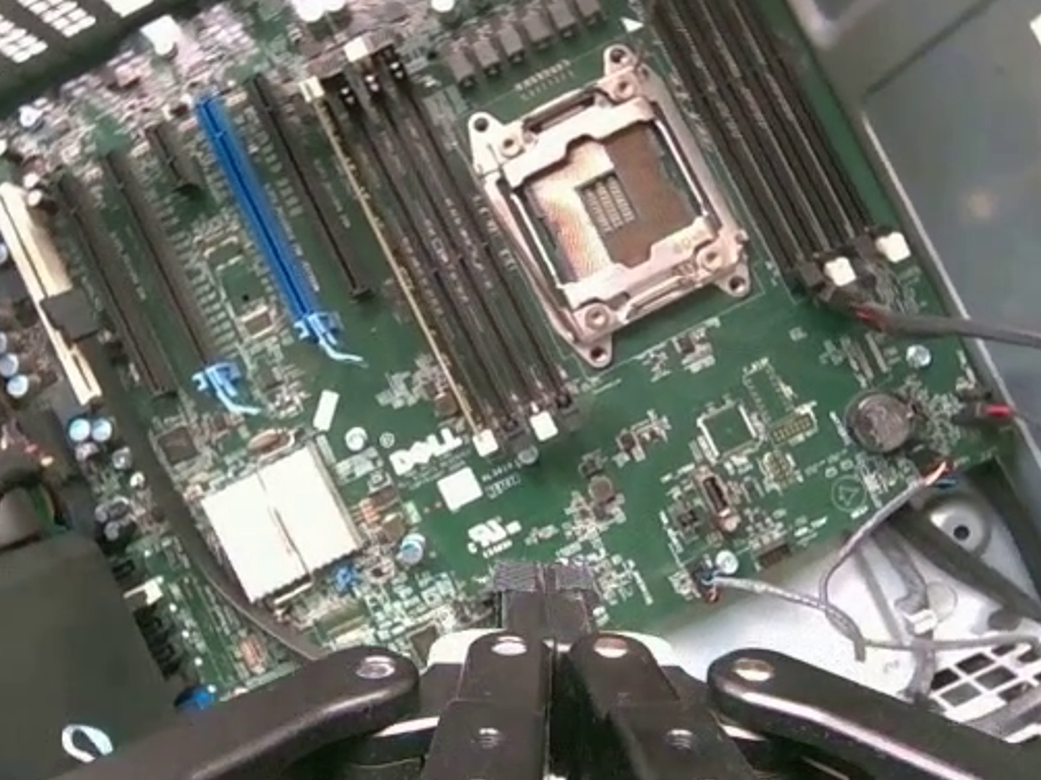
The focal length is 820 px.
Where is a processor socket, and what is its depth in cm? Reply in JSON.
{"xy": [602, 191], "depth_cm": 29.7}
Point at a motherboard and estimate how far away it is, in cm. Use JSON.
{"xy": [448, 235], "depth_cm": 29.7}
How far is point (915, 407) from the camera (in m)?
0.285
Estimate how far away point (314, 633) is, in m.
0.299
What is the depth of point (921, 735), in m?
0.087
